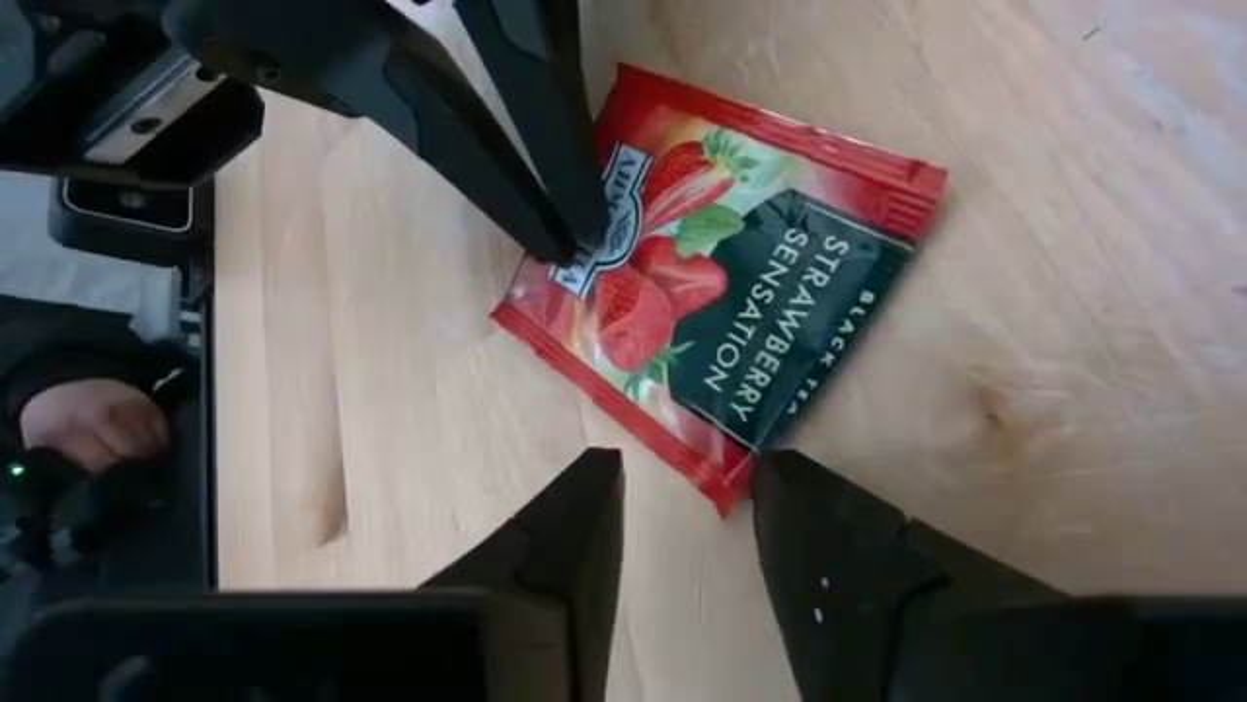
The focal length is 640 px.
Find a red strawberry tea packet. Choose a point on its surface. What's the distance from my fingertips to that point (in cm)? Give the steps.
Where the fingertips would meet: pixel (691, 464), depth: about 10.9 cm
Red strawberry tea packet: pixel (698, 322), depth: about 11.3 cm
Ahead = object depth - fingertip depth = 11.3 - 10.9 = 0.4 cm
Right of the fingertips: about 0.2 cm
Down from the fingertips: about -2.4 cm
Total distance = sqrt(ahead^2 + right^2 + down^2) = sqrt(0.4^2 + 0.2^2 + (-2.4)^2) = 2.4 cm
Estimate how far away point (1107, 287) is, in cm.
7.9
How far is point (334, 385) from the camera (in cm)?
18.6
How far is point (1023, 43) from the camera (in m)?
0.088
